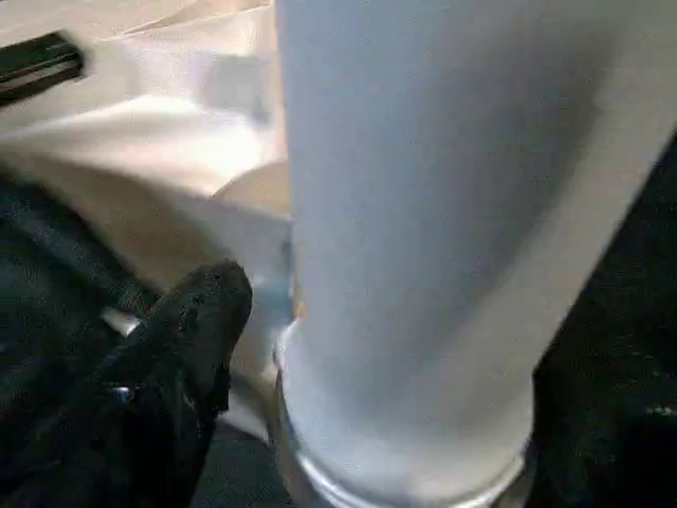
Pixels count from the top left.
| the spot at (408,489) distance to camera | 0.084 metres |
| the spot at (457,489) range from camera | 0.083 metres |
